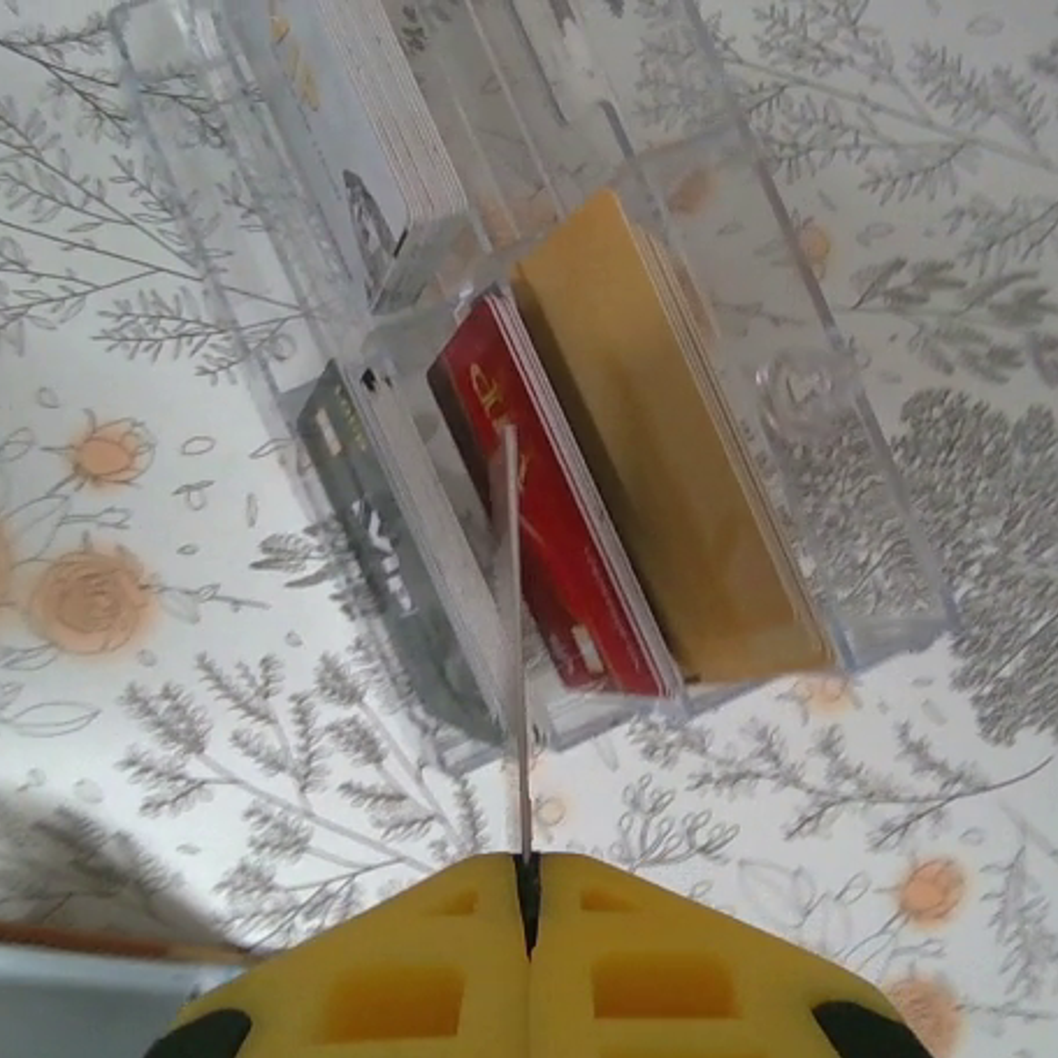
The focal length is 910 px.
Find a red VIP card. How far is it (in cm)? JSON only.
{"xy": [581, 609], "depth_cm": 19.2}
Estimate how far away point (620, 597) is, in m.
0.174
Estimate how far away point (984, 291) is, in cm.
27.5
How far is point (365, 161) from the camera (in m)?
0.180
